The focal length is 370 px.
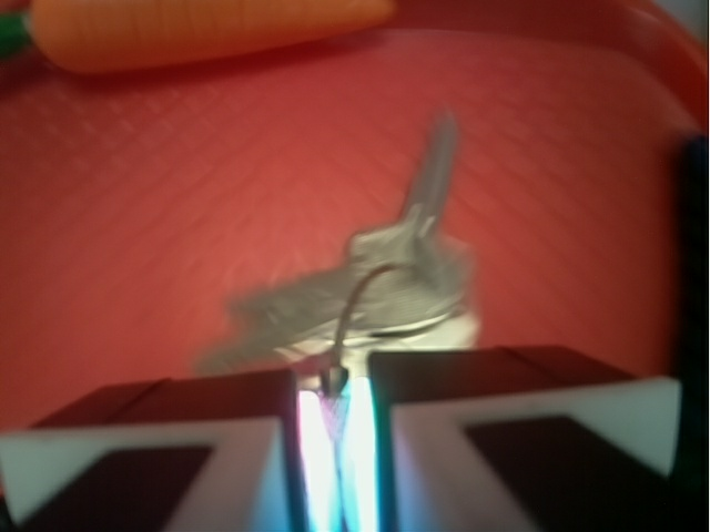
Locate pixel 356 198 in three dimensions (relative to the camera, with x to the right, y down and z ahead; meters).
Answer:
(0.006, -0.022, 0.113)

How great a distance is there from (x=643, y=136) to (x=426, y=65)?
0.08 meters

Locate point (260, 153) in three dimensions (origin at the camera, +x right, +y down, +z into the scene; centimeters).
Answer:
(-2.4, -3.7, 11.5)

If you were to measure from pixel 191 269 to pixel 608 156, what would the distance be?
0.14 m

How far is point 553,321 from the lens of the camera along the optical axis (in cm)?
10.7

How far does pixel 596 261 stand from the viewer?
111 mm

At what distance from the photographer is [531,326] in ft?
0.35

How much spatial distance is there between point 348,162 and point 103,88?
0.290 ft

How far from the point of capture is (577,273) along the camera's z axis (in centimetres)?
11.0

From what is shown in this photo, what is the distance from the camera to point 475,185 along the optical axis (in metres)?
0.12

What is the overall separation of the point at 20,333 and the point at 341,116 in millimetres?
118

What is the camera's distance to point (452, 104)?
12.1 cm

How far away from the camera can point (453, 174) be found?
0.12 metres

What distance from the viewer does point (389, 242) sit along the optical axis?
10.9cm

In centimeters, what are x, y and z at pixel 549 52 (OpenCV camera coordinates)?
(7.8, -8.0, 12.6)

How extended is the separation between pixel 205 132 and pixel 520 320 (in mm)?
114

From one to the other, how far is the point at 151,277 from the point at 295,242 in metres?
0.04

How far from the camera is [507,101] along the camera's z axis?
0.12 m
